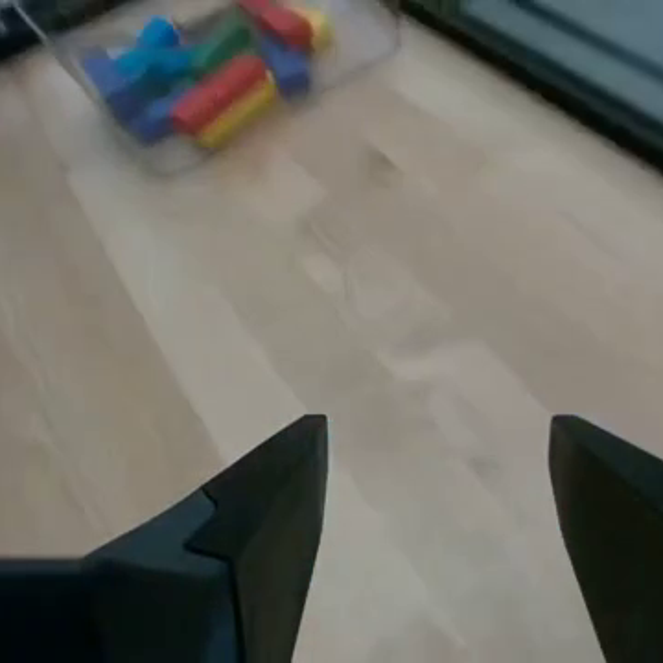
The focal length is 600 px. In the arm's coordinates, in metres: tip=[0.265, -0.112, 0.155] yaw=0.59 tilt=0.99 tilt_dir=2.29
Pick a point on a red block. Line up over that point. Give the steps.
Red block: pixel (209, 98)
Spot straight below the gripper: (489, 610)
Error right in the image ~ -0.161 m
Error up in the image ~ 0.326 m
Image right, in the arm's axes = (cos(yaw), sin(yaw)) = (cos(0.59), sin(0.59)) = (0.831, 0.556)
Image up, in the arm's axes = (-sin(yaw), cos(yaw)) = (-0.556, 0.831)
Move = error right * image right + error up * image up = -0.161 * (0.831, 0.556) + 0.326 * (-0.556, 0.831) = (-0.315, 0.181) m
Target = tip + move = (0.265, -0.112) + (-0.315, 0.181) = (-0.050, 0.069) m
Length of the move = sqrt((-0.315)**2 + 0.181**2) = 0.363 m
Lined up to begin with (within 0.02 m)? 0.363 >= 0.02, so no
